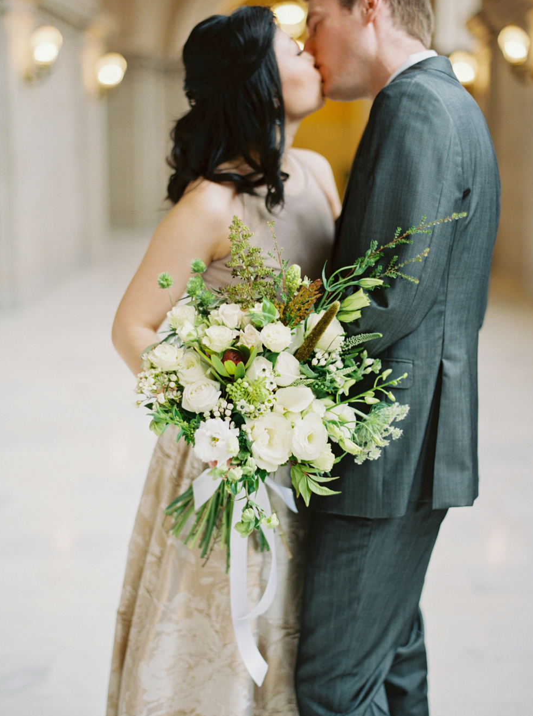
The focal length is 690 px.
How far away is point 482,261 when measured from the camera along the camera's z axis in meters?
1.68

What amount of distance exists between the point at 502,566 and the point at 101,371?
13.1ft

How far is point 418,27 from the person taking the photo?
1.79 meters

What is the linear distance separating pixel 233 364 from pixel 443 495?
0.68 meters

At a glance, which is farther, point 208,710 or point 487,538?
point 487,538

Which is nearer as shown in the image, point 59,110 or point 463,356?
point 463,356

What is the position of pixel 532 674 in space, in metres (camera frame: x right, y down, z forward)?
(1.03, 1.23, 2.67)

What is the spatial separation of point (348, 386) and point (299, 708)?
96 cm

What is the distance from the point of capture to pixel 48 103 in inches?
394

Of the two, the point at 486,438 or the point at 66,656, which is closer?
the point at 66,656

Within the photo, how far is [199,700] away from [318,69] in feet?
5.80

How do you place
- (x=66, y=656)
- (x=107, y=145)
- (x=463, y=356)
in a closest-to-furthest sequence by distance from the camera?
(x=463, y=356)
(x=66, y=656)
(x=107, y=145)

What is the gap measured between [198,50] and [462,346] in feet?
3.39

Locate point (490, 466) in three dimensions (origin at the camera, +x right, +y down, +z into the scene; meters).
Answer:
(1.45, 0.70, 4.46)

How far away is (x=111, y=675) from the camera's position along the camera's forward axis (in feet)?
6.73

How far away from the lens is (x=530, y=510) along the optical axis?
12.8 feet

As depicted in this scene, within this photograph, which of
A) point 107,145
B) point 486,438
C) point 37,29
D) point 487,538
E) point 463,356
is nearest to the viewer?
point 463,356

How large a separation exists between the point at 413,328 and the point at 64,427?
384 cm

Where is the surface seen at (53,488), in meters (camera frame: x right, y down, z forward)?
(-1.26, 0.77, 4.06)

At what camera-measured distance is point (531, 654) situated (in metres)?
2.79

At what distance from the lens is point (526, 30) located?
30.6ft

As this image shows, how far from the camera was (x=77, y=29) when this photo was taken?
37.4ft

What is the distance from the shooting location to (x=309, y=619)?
1.78 meters
